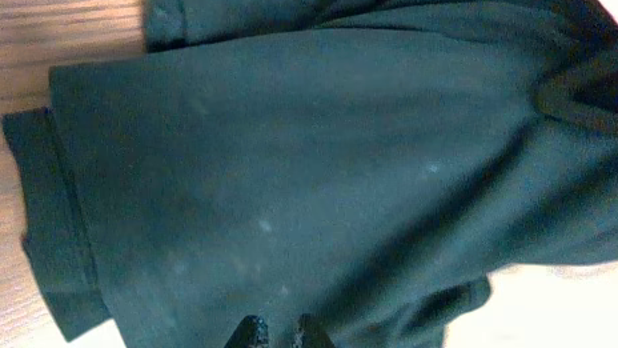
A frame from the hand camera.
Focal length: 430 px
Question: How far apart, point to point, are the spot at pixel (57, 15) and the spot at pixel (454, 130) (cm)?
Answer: Just about 23.0 cm.

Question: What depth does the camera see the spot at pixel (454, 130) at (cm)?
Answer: Close to 26.3 cm.

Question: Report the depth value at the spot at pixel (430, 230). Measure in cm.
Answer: It's roughly 26.0 cm from the lens.

